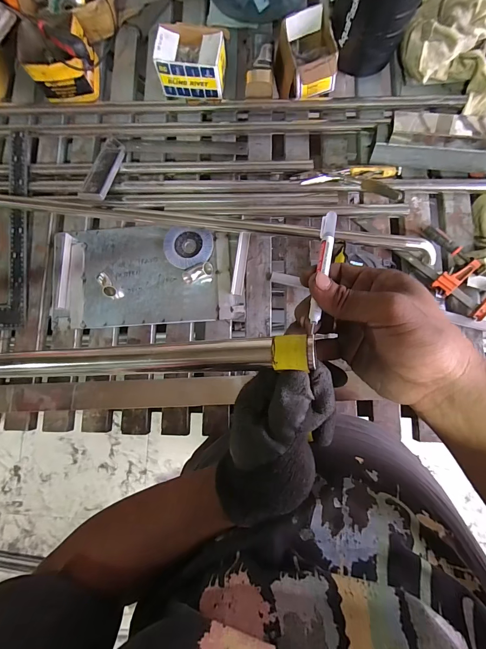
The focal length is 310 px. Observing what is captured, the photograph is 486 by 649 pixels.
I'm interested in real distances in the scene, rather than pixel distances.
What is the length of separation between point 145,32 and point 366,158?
55.3cm

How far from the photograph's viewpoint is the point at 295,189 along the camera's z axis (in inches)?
23.34

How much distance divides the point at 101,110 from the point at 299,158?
17.25 inches

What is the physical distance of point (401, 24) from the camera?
528 millimetres

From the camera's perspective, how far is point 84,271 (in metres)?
0.613

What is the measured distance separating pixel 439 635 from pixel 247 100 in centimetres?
78.0

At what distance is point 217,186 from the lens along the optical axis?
24.31 inches

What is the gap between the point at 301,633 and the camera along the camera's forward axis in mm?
210

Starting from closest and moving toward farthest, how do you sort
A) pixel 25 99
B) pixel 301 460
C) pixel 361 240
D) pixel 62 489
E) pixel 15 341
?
1. pixel 301 460
2. pixel 361 240
3. pixel 15 341
4. pixel 25 99
5. pixel 62 489

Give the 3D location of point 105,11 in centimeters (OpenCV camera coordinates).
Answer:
(-26.8, -61.0, 59.9)

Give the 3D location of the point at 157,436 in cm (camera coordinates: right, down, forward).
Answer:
(-39.4, 51.5, 141.1)

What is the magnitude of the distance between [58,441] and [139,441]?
37.0 centimetres

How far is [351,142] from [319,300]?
557 mm

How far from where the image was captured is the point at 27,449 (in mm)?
1425

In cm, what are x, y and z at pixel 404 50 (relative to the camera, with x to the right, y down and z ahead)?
(31.0, -52.7, 59.3)

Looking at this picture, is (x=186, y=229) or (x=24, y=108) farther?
(x=24, y=108)

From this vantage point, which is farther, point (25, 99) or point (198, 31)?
point (25, 99)

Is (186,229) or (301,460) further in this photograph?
(186,229)

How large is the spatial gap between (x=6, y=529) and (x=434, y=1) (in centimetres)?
224.2

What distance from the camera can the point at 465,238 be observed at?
1.896 feet

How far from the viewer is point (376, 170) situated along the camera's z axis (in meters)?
0.577

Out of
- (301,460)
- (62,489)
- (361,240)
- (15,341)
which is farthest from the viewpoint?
(62,489)

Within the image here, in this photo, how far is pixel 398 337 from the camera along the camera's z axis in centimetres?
21.3
